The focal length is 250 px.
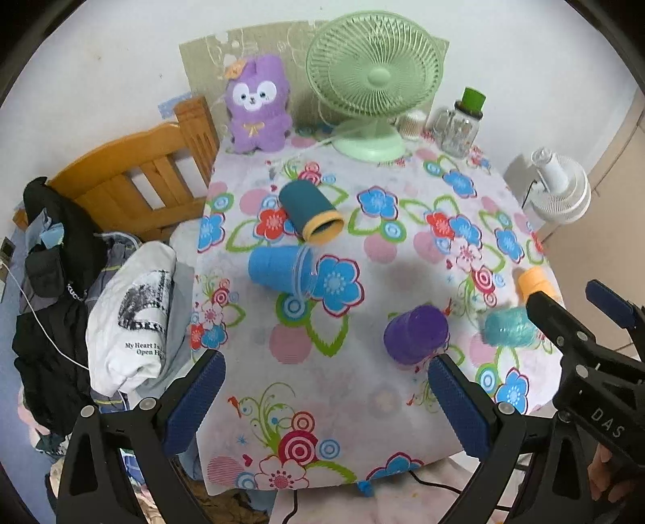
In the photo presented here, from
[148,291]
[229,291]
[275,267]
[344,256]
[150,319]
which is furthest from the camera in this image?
[148,291]

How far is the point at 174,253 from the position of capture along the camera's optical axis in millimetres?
574

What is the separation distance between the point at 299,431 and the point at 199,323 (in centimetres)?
20.7

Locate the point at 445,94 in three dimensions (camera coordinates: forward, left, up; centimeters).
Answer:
(46.1, -32.2, 49.8)

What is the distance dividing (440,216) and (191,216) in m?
0.704

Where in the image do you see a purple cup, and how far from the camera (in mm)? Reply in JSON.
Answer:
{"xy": [415, 333], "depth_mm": 252}

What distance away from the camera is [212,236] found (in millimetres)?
395

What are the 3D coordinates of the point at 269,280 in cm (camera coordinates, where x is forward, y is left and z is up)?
(31.5, 7.1, 0.1)

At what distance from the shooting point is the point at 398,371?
1.014ft

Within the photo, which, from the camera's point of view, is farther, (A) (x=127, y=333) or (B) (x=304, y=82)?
(B) (x=304, y=82)

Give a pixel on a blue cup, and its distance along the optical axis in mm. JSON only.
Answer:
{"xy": [278, 269], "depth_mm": 302}

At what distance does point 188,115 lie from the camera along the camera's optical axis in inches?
15.61

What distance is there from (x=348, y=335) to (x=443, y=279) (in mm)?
180

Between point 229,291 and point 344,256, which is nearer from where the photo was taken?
point 229,291

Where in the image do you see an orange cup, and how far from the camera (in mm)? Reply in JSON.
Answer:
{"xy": [534, 280], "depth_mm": 317}

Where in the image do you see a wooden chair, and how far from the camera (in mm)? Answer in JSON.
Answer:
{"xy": [119, 193], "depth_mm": 527}

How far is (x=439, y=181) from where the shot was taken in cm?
46.5

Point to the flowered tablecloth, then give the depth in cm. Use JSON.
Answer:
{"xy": [387, 250], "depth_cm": 38.6}

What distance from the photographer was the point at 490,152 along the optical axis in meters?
0.650

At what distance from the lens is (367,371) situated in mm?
310

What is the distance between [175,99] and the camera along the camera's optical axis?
0.382 meters

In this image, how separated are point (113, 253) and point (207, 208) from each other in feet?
1.813

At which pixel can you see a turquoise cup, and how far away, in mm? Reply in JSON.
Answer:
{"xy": [506, 329], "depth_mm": 279}
